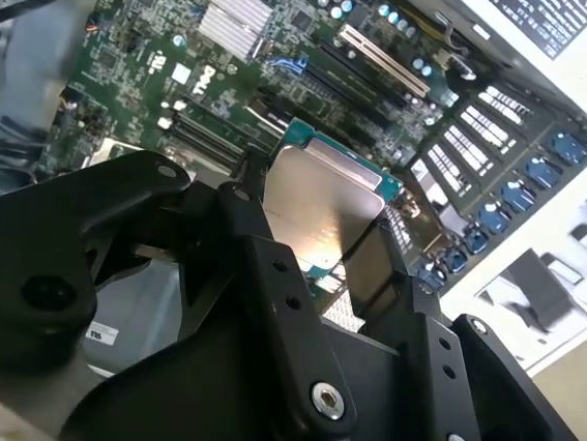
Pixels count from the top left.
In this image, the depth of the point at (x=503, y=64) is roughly 25.4 cm.
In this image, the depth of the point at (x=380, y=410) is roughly 7.3 cm.
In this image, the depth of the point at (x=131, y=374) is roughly 6.2 cm.
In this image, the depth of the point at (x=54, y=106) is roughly 36.3 cm.
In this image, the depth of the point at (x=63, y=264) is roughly 6.7 cm.
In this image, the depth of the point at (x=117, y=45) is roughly 32.3 cm.
